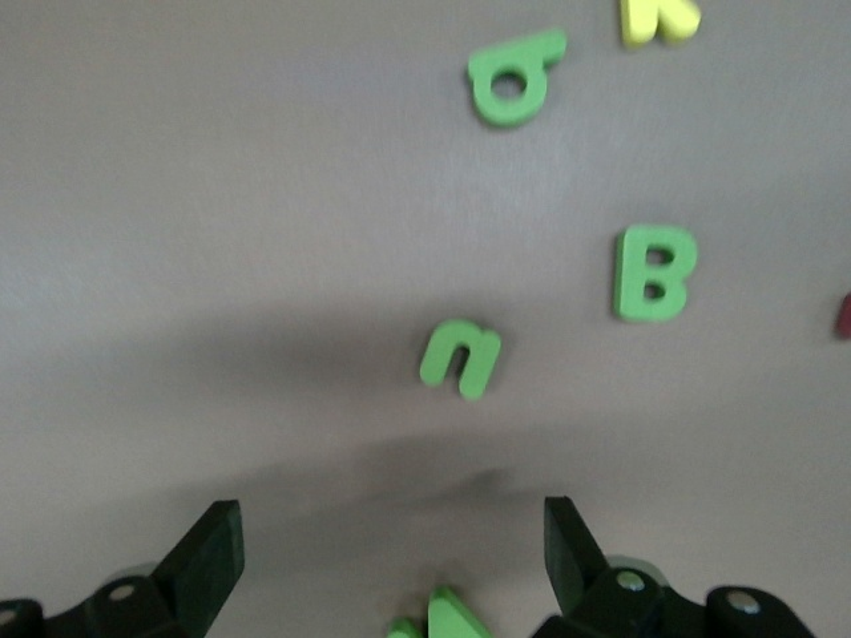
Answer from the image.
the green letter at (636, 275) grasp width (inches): 1.0
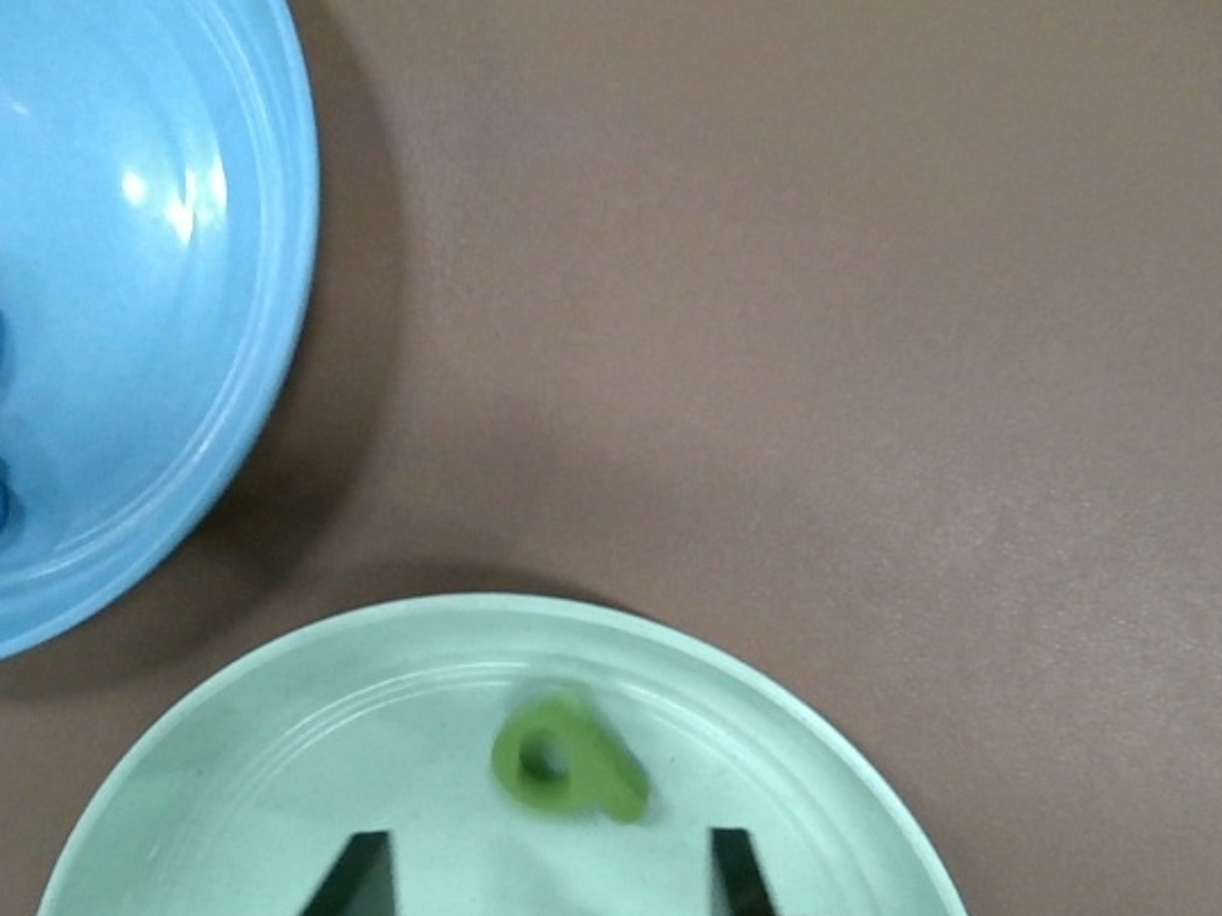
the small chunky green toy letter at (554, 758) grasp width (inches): 1.2
